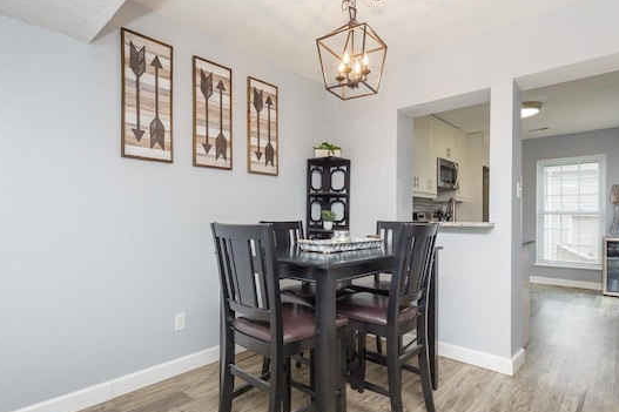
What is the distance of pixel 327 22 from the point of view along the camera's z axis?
2.50 meters

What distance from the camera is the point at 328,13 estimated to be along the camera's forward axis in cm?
238

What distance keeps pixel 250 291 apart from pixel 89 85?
5.13 feet

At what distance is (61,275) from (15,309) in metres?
0.25

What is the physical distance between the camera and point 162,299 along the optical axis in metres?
2.31

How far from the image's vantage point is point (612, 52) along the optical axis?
7.26ft

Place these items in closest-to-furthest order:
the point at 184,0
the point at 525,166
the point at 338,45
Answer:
the point at 184,0 < the point at 338,45 < the point at 525,166

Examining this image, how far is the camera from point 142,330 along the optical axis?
2.20 metres

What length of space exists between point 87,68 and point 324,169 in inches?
84.6

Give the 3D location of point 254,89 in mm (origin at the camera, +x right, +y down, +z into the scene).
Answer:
(-461, -959, 2917)

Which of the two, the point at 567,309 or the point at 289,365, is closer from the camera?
the point at 289,365

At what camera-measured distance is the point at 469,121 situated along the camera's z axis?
4791 mm

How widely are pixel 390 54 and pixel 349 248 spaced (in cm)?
193

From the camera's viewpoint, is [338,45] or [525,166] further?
[525,166]

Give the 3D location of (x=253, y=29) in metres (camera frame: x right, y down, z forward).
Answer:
(-0.42, -1.28, 2.58)

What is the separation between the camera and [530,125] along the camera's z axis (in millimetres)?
5317

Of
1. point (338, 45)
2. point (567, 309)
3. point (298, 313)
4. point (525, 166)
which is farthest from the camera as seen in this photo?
point (525, 166)

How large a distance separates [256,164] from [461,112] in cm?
278

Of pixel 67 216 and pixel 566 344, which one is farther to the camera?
pixel 566 344

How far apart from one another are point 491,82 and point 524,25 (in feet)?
1.32

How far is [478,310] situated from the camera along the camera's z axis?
8.90ft

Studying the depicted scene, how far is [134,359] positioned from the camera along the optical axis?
85.2 inches

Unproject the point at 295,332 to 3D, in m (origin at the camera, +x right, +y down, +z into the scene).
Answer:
(-0.06, 0.53, 1.47)
